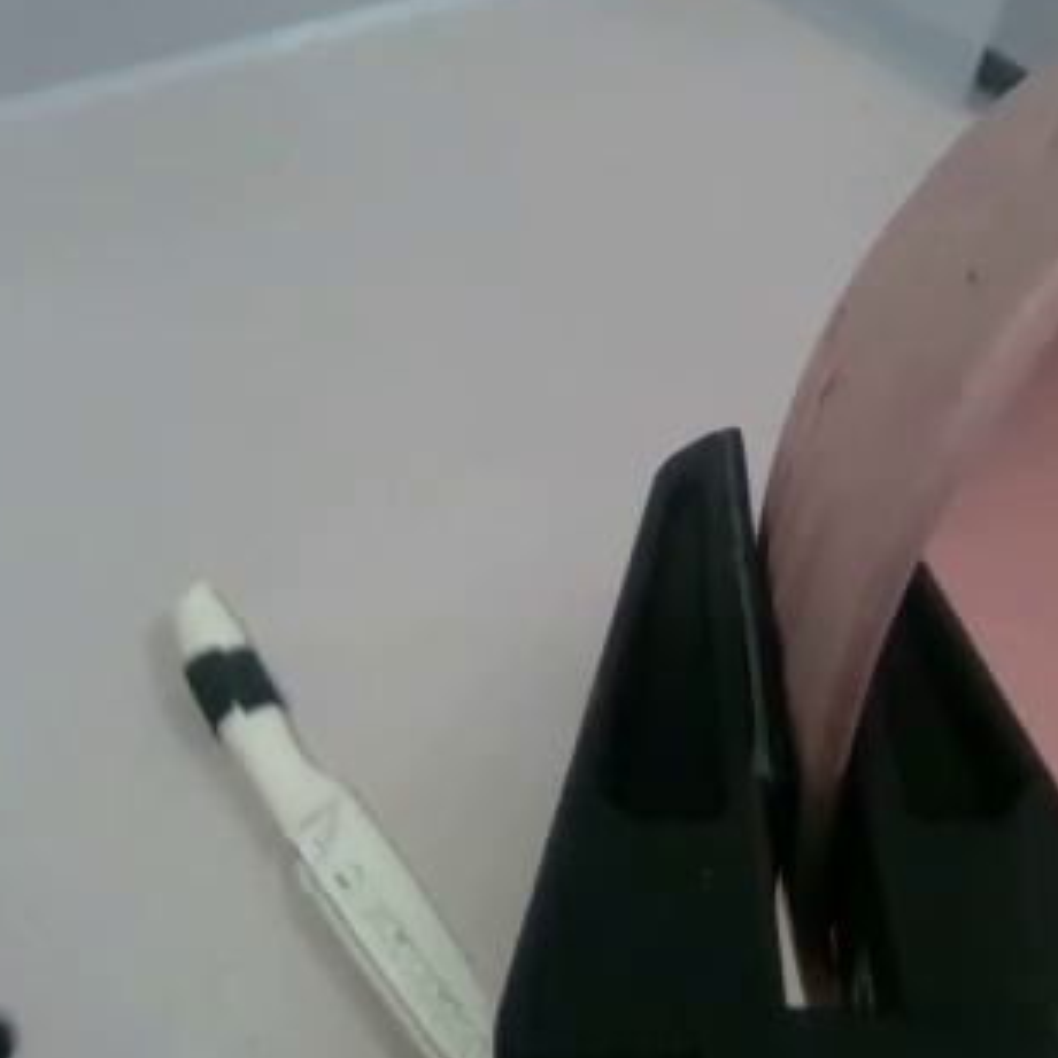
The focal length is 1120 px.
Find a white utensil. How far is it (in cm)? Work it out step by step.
Location: (329, 866)
Edges: (298, 876), (375, 824)
Size in pixels = √((375 - 298)² + (876 - 824)²) = 93 px
Physical size ≈ 2.6 cm
Distance from the camera = focal length · physical size / size in pixels = 1120 · 2.6 / 93 = 31.3 cm
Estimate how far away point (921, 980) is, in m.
0.06
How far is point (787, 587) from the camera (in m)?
0.09
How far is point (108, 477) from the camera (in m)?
0.43
